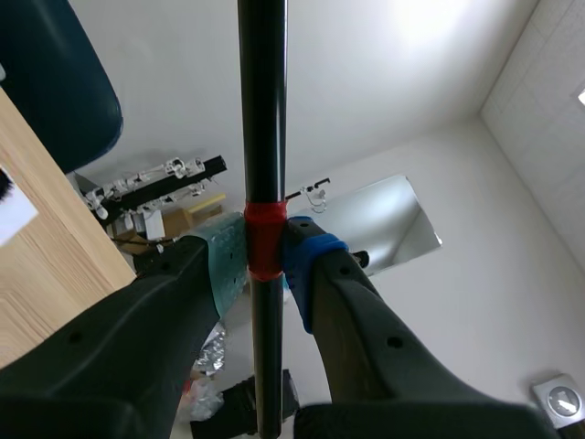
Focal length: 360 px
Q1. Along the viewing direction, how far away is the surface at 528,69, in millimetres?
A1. The surface at 528,69 appears at a camera distance of 2012 millimetres.

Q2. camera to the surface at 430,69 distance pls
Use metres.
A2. The surface at 430,69 sits 1.992 metres from the camera.

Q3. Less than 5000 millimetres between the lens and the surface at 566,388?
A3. Yes

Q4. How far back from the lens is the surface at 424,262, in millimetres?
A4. Seen from the camera, the surface at 424,262 lies at a depth of 2484 millimetres.

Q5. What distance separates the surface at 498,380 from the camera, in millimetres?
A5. The surface at 498,380 has a depth from the camera of 2196 millimetres.

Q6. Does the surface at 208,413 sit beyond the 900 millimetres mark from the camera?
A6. Yes

